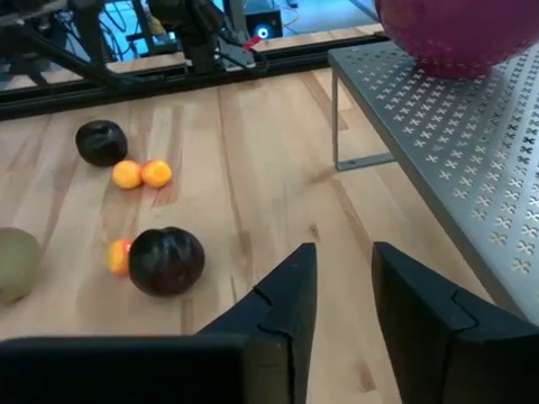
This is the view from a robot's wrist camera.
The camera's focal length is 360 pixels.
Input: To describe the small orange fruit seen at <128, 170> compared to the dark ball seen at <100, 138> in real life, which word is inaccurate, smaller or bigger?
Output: Bigger.
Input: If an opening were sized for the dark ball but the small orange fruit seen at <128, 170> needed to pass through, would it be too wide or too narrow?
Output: Too wide.
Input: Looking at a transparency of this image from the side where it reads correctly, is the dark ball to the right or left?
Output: Left.
